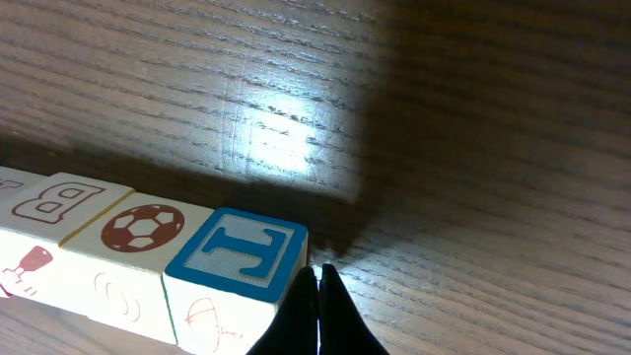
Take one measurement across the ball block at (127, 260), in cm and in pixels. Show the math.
Actual span ≈ 4.1 cm
Opposite edges: (110, 324), (146, 195)
Span in the image = sqrt((146 - 110)^2 + (324 - 195)^2) = 134 px
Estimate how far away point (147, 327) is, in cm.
9.4
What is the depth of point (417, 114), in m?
0.072
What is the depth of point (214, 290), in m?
0.077
